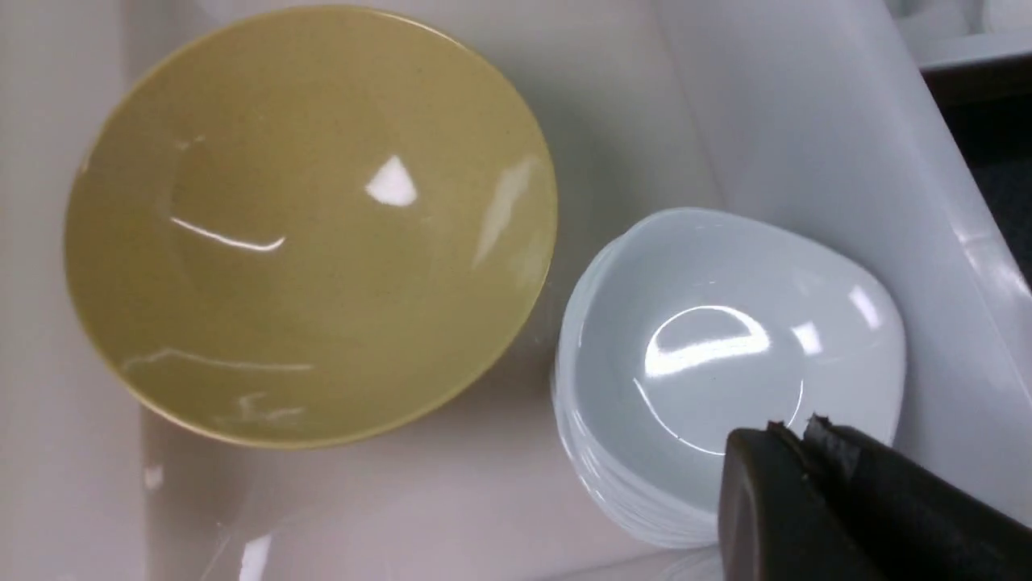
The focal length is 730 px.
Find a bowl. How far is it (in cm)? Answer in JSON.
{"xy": [313, 208], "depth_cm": 40.8}
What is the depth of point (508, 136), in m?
0.360
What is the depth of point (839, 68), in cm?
31.1
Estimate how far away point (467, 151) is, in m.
0.382
